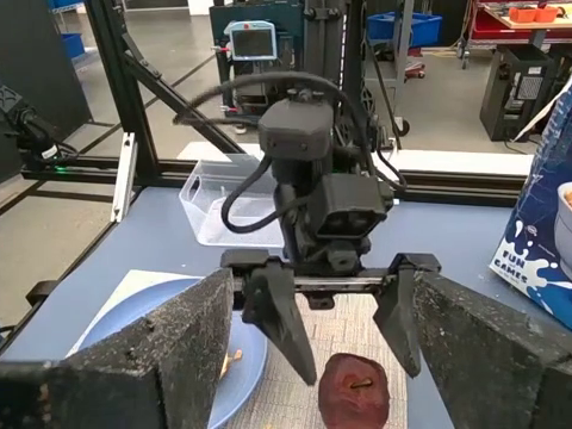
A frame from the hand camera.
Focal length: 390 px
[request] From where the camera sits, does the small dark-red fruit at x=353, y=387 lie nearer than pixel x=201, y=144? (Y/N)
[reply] Y.
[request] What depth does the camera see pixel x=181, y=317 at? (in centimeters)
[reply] 7.3 cm.
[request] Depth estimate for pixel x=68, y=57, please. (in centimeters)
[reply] 297.4 cm.
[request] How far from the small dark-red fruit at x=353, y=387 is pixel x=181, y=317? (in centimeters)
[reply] 26.2 cm.
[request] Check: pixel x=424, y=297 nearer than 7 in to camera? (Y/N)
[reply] Y.
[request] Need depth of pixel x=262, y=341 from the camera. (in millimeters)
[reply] 386 mm.
